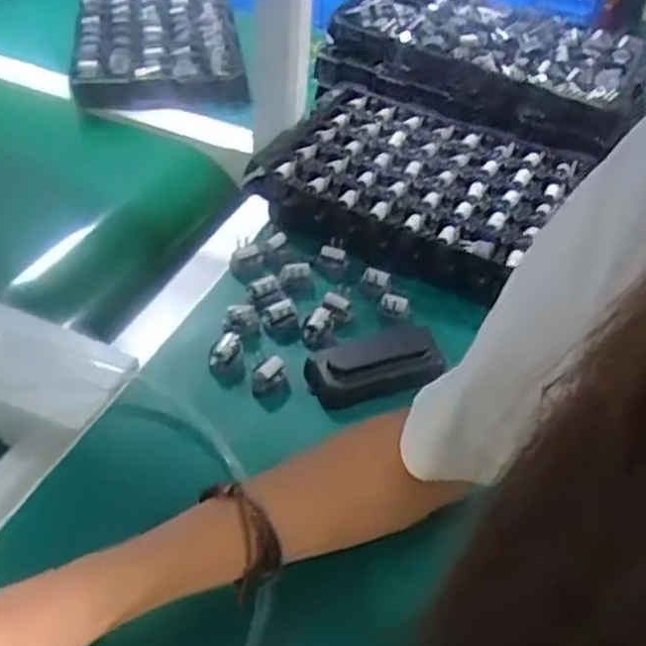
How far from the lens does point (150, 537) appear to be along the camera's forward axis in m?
0.416

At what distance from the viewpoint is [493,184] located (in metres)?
0.707

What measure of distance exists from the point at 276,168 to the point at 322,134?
2.83 inches

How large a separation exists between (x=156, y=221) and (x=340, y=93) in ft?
0.766

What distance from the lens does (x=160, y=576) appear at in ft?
1.296

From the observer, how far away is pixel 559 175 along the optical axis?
71.5 cm

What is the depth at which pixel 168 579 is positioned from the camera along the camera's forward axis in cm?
39.8

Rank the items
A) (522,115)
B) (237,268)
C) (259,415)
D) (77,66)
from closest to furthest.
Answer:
(259,415)
(237,268)
(522,115)
(77,66)

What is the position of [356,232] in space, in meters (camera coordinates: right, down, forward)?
(0.030, -0.081, 0.686)

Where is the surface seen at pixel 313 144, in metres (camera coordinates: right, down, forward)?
(-0.009, -0.172, 0.736)

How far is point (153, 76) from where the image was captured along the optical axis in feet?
2.882

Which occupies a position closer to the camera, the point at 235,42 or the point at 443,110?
the point at 443,110

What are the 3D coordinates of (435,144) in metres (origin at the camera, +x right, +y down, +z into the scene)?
(0.111, -0.177, 0.750)

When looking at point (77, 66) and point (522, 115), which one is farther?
point (77, 66)

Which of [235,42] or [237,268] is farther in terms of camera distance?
[235,42]

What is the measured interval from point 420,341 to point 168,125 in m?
0.490

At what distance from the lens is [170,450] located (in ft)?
1.862

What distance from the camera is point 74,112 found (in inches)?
34.33

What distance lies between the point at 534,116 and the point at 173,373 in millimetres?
447

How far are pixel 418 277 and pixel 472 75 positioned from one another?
0.259 metres

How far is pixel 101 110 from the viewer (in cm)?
87.3

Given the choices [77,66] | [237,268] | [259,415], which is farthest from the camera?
[77,66]

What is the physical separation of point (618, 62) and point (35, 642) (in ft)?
2.545
